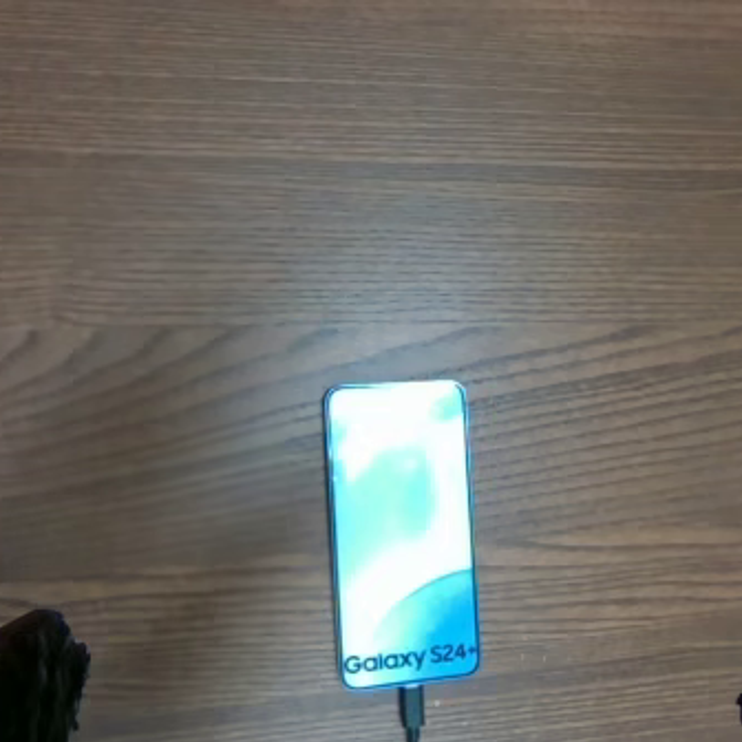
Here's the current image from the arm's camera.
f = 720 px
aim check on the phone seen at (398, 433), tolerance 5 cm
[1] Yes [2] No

2

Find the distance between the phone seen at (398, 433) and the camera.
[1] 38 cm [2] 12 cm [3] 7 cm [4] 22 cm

1

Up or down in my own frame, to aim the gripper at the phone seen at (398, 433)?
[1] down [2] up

1

